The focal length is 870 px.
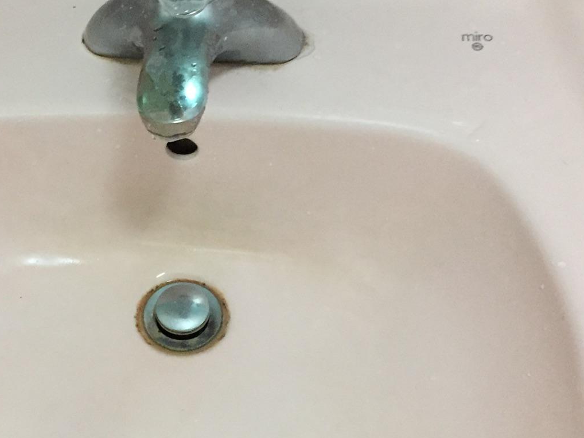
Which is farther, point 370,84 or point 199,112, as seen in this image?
point 370,84

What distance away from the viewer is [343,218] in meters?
0.55

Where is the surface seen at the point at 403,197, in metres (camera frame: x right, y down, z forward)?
(0.06, -0.01, 0.52)

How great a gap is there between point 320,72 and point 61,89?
15 cm

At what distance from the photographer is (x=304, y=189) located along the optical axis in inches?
21.2

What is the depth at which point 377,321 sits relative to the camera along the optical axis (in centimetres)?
54

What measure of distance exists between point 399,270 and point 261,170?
0.34 feet

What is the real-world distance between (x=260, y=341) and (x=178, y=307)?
0.18 ft

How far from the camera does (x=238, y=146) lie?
516mm

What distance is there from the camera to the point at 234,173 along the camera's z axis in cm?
53

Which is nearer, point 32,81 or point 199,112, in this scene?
point 199,112

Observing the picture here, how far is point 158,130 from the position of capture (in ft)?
1.40

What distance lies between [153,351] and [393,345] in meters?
0.15

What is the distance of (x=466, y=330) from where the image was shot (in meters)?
0.50

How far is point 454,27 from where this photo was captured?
1.80 feet

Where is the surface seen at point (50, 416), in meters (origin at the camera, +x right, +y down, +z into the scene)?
(-0.14, 0.11, 0.49)

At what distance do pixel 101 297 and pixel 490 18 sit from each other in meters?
0.30

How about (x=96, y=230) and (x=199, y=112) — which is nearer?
(x=199, y=112)

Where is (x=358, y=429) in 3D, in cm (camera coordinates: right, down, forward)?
(4, 12, 49)

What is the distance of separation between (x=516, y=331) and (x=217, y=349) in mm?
180

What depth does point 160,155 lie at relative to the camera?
0.52m
